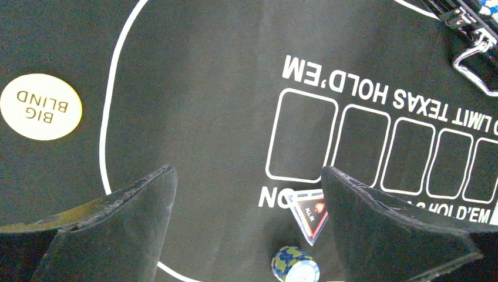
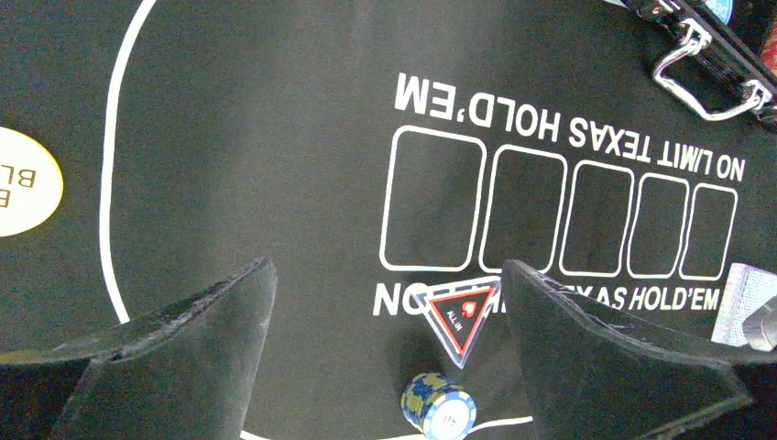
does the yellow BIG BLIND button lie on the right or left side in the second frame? left
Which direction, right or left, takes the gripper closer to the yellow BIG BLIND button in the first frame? left
